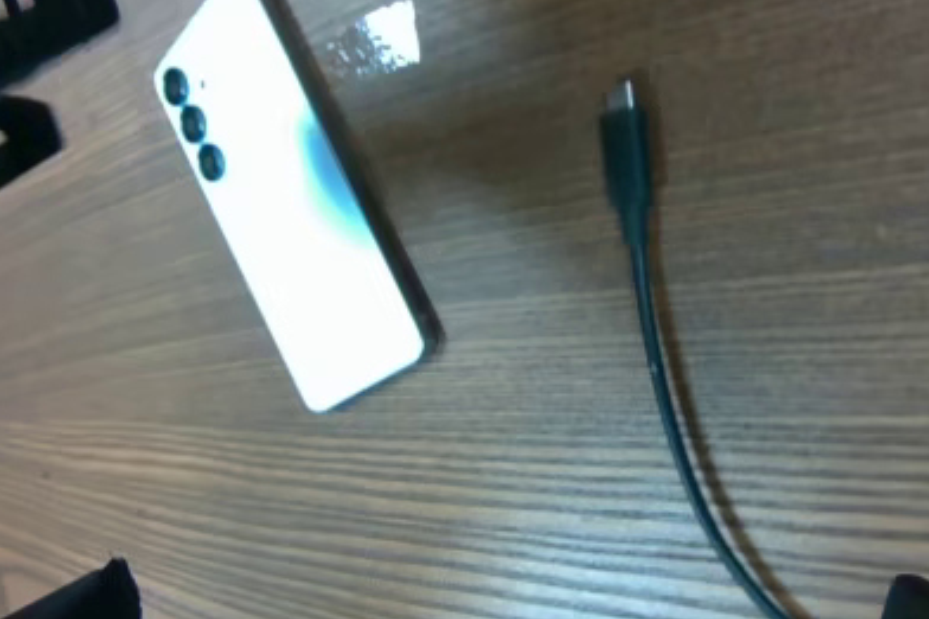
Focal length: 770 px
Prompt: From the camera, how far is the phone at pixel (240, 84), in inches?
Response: Estimated at 11 inches.

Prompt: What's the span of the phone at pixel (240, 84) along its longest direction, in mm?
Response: I'd put the phone at pixel (240, 84) at 148 millimeters.

